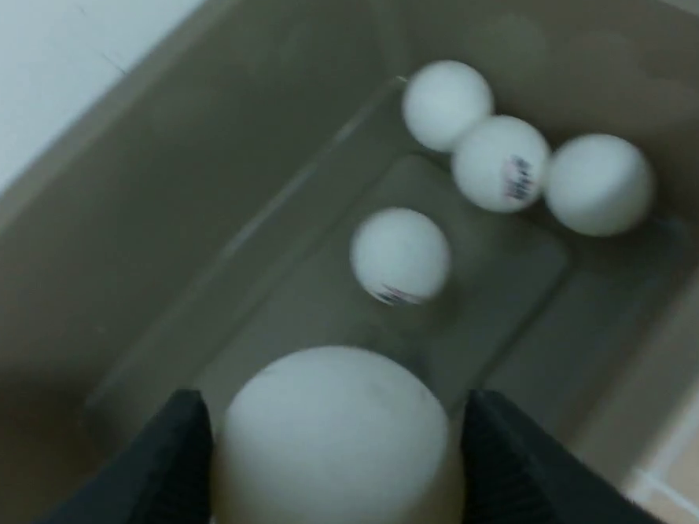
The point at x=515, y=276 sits 12.7 inches from the camera.
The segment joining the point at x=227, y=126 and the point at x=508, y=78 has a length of 5.1 inches.
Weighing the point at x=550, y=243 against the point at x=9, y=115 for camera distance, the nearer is the point at x=9, y=115.
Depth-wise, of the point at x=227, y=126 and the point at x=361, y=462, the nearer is the point at x=361, y=462.
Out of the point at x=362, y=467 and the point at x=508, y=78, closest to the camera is the point at x=362, y=467.
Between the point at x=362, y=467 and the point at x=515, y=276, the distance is 9.4 inches.
